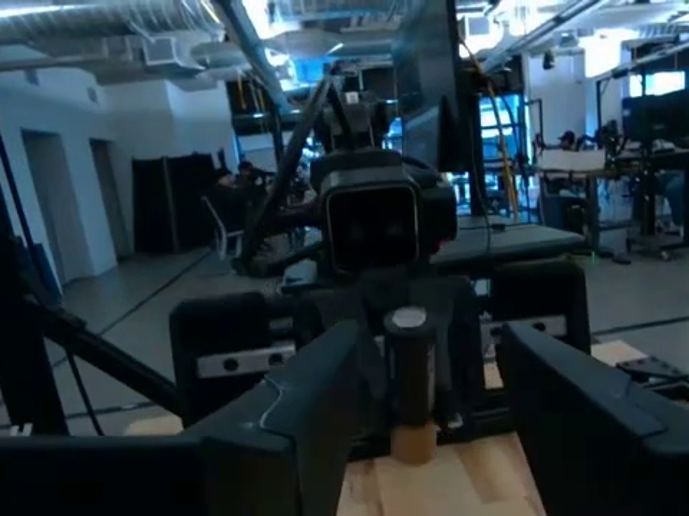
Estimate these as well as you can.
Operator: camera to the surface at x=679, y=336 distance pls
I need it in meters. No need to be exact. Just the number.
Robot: 2.52
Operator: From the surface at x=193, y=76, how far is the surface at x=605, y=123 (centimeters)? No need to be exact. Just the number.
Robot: 471
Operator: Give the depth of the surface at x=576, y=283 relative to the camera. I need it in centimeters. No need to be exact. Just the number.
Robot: 22
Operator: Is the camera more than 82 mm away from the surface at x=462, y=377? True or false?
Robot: true
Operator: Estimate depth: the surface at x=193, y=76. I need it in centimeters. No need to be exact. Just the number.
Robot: 547
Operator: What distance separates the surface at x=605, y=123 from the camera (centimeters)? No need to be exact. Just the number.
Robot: 501
